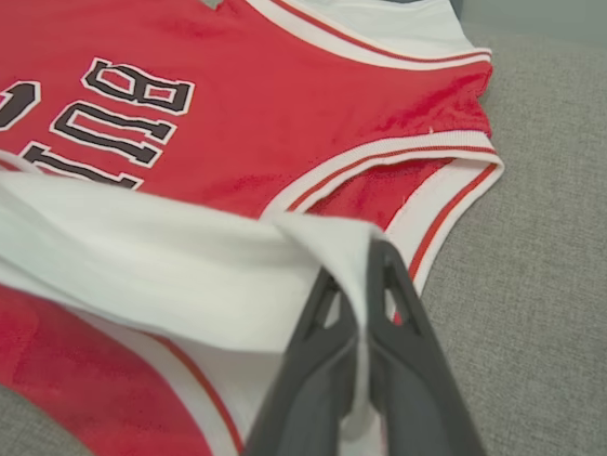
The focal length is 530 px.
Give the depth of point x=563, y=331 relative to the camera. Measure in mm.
That's 181 millimetres.
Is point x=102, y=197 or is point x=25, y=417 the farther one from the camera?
point x=25, y=417
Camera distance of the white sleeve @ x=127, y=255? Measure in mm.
119 millimetres, roughly.
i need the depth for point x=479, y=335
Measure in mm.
It's 181 millimetres away.
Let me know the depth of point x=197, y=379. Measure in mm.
It's about 162 millimetres away.
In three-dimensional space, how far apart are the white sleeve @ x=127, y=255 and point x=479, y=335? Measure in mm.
The distance is about 121 millimetres.
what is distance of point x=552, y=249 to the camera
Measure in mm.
Somewhere near 202 millimetres.
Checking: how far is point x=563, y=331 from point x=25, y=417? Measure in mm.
It comes to 179 millimetres.
